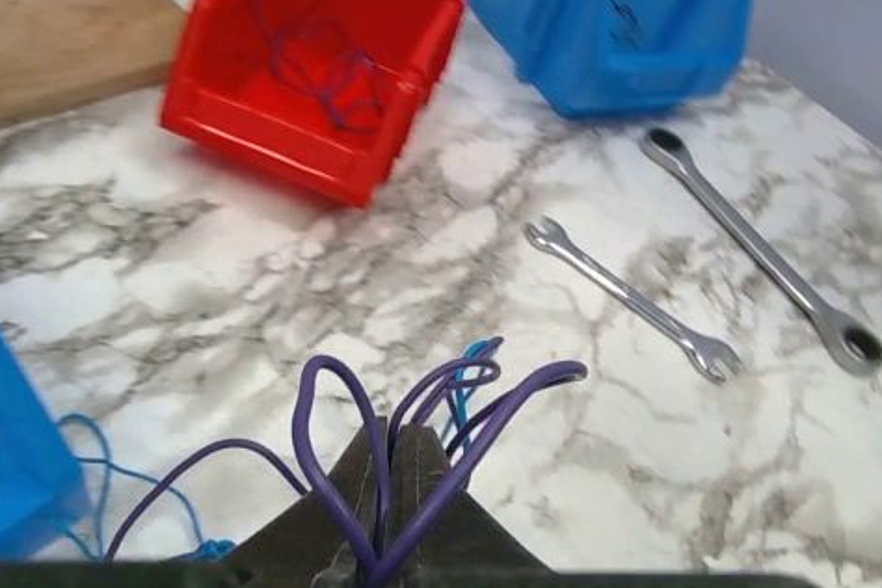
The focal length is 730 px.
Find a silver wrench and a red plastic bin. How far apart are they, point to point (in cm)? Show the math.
Silver wrench: at (855, 345), depth ~ 47.0 cm
Red plastic bin: at (361, 17), depth ~ 48.4 cm
Difference across the image ~ 38.9 cm
Depth difference = 48.4 - 47.0 = 1.4 cm
Straight-line distance = sqrt(difference across the image**2 + depth difference**2) = sqrt(38.9**2 + 1.4**2) = 38.9 cm
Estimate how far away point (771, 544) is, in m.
0.359
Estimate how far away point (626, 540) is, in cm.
33.8
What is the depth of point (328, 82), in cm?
47.8
